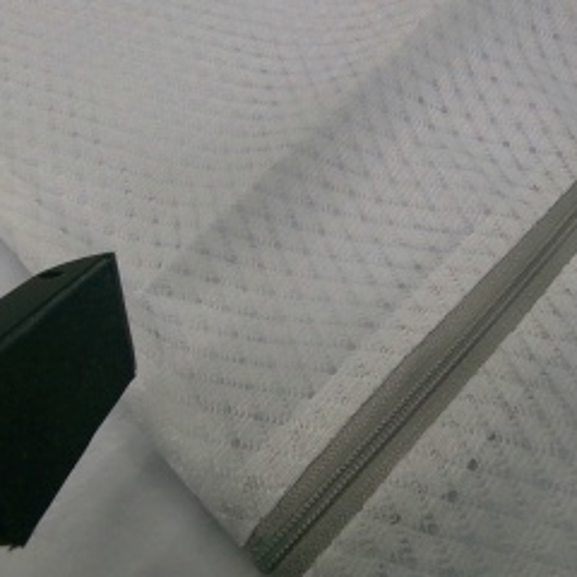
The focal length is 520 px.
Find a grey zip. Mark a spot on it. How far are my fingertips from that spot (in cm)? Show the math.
Where the fingertips would meet: pixel (390, 298), depth ≈ 11.2 cm
Grey zip: pixel (344, 474), depth ≈ 11.3 cm
Forward = object depth − fingertip depth = 11.3 − 11.2 = 0.1 cm
Right of the fingertips ≈ -1.0 cm
Down from the fingertips ≈ 3.8 cm
Total distance = √(forward² + right² + down²) = √(0.1² + (-1.0)² + 3.8²) = 3.9 cm
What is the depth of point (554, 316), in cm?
12.9
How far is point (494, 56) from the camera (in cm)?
16.4
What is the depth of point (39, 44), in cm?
16.6
